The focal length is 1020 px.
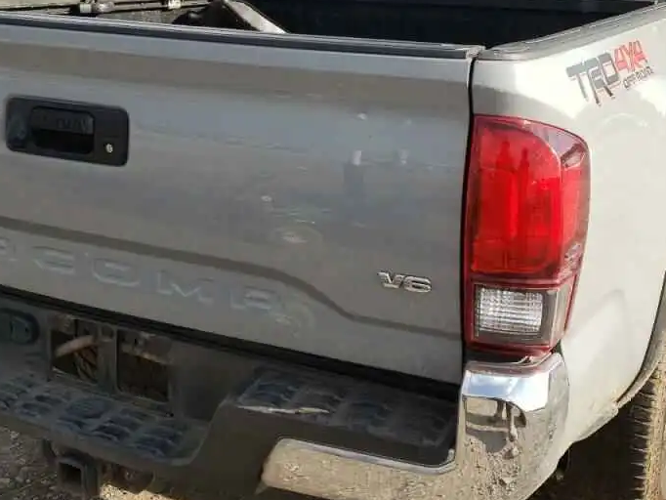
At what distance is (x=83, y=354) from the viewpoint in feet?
8.91

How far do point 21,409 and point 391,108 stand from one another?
4.27 ft

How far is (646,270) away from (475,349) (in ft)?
2.21

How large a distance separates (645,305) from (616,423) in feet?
1.59

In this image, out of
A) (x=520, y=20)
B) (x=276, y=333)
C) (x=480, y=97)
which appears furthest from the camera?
(x=520, y=20)

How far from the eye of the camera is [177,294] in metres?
2.43

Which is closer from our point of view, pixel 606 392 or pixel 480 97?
pixel 480 97

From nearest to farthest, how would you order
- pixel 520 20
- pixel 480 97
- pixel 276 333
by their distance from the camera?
pixel 480 97, pixel 276 333, pixel 520 20

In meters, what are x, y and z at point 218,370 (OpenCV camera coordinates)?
(-0.28, 0.29, 2.46)

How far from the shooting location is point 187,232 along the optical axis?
2.33 meters

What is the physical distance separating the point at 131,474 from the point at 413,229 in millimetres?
1221

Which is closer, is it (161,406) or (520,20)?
(161,406)

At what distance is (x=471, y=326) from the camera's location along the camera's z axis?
2.12 m

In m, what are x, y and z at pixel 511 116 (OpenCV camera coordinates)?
(0.35, -0.26, 1.96)

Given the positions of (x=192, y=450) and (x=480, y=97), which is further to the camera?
(x=192, y=450)

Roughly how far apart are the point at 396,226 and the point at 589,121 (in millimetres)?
471

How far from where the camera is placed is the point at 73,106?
94.2 inches

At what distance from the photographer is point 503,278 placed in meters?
2.06

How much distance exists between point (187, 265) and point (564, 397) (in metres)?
0.90

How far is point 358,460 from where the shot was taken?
216cm

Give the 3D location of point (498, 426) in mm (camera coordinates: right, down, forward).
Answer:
(333, 353, 2072)

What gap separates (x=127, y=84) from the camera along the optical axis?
2310mm

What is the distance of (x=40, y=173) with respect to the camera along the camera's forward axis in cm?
248
